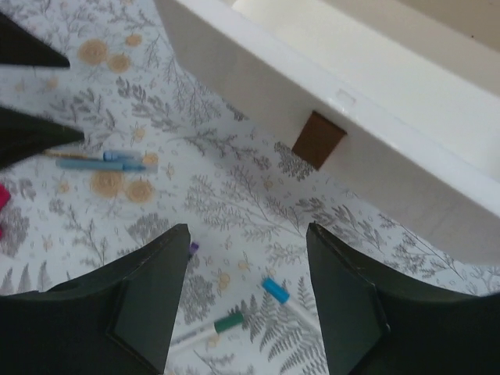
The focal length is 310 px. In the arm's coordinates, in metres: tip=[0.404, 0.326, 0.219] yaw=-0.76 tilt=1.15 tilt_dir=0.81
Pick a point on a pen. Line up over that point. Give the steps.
Pen: pixel (283, 297)
Where the gripper would land: (250, 257)
Gap right in the image: about 0.036 m
Gap up in the image: about -0.042 m
Image right, in the arm's axes = (cos(yaw), sin(yaw)) = (cos(-0.76), sin(-0.76)) = (0.725, -0.689)
Image up, in the arm's axes = (-sin(yaw), cos(yaw)) = (0.689, 0.725)
Move = gap right * image right + gap up * image up = 0.036 * (0.725, -0.689) + (-0.042) * (0.689, 0.725) = (-0.003, -0.055) m
New position = tip + move = (0.404, 0.326) + (-0.003, -0.055) = (0.401, 0.271) m
Length of the move = sqrt((-0.003)^2 + (-0.055)^2) = 0.055 m
Already lined up (within 0.02 m)? 0.055 >= 0.02, so no
